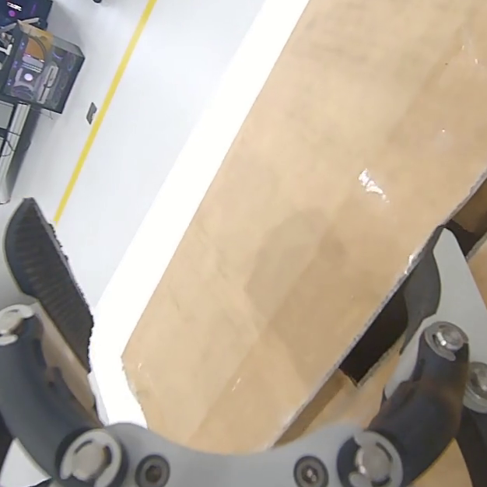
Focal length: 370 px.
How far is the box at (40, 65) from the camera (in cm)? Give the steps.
True span ≈ 50.7 cm
Edge pixels: (27, 102), (52, 34)
Apparent span = √((52 - 27)² + (102 - 34)²) = 72 px
Distance = focal length · true span / apparent span = 370 · 50.7 / 72 = 260.5 cm
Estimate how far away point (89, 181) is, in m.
2.18
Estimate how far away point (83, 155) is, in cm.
229.3
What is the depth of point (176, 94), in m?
1.67
